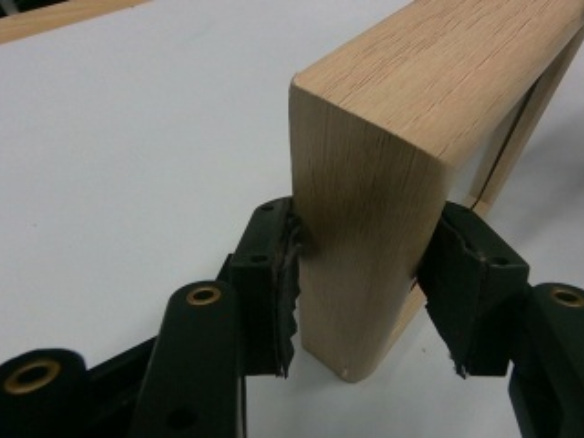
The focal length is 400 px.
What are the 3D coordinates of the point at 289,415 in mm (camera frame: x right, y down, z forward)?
(-1, 72, 146)

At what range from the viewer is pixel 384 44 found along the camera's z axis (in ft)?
0.255

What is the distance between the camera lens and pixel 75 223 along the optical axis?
206 millimetres

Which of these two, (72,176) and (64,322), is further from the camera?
(72,176)

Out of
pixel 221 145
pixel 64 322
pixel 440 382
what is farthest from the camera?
pixel 221 145

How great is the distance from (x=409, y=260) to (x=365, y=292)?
15mm

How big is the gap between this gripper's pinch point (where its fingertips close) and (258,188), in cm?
11.3

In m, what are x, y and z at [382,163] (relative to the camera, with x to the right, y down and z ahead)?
(0.015, -0.009, 0.066)

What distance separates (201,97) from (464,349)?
0.240m

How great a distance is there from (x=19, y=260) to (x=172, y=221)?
70mm

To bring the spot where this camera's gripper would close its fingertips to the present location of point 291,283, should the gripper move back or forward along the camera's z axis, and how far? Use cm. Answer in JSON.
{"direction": "back", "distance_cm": 2.5}

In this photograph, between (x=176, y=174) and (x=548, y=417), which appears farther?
(x=176, y=174)

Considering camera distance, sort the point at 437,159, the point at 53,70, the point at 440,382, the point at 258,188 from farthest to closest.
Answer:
the point at 53,70
the point at 258,188
the point at 440,382
the point at 437,159

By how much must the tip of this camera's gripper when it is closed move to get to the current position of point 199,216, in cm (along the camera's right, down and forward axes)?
(-6.5, -0.9, 9.4)

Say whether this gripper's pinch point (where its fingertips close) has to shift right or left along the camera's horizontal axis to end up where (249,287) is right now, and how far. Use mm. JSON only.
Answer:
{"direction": "left", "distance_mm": 27}

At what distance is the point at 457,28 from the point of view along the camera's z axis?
8.2 centimetres

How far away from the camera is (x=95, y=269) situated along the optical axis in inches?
7.43

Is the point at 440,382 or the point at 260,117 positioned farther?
the point at 260,117

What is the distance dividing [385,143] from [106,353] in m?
0.150

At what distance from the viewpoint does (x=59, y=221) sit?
0.207m

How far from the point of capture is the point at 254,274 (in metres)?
0.074

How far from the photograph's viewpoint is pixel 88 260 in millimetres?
192

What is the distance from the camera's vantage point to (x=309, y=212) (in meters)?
0.088

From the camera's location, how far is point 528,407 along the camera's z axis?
6.4cm

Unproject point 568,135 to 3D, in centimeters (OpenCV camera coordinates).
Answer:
(17.5, -5.3, 23.5)

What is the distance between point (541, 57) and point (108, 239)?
0.624 ft
